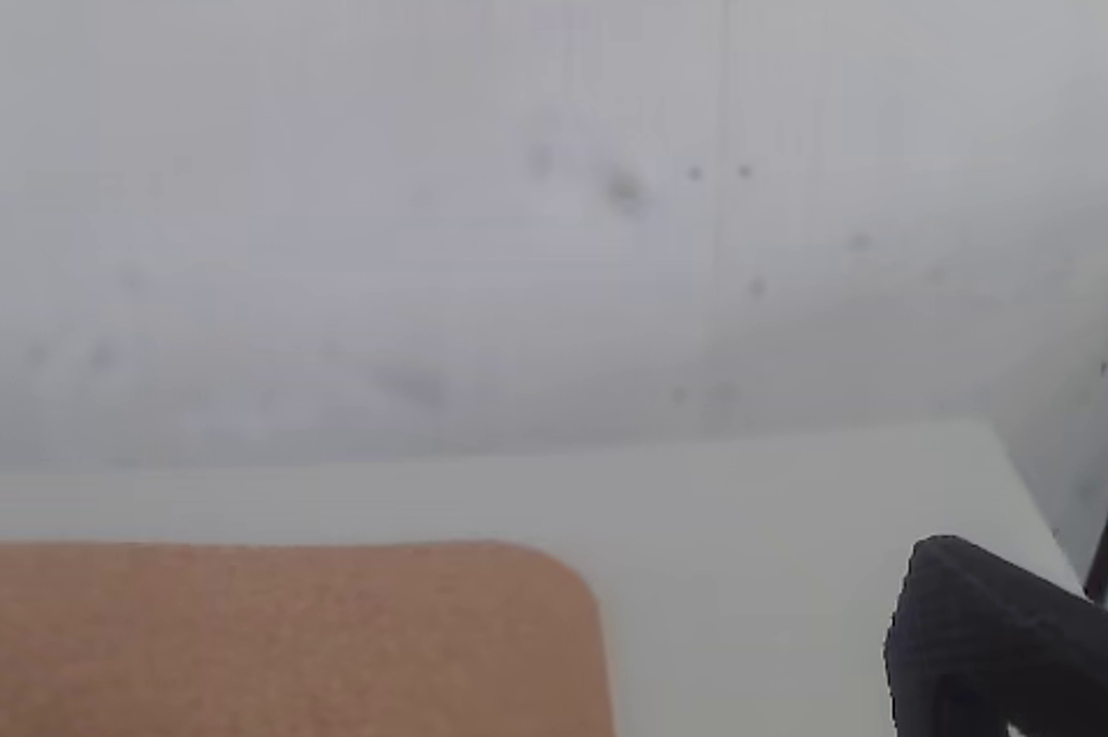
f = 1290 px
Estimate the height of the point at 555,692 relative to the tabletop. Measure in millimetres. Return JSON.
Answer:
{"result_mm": 0}
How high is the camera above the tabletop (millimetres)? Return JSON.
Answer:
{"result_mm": 288}
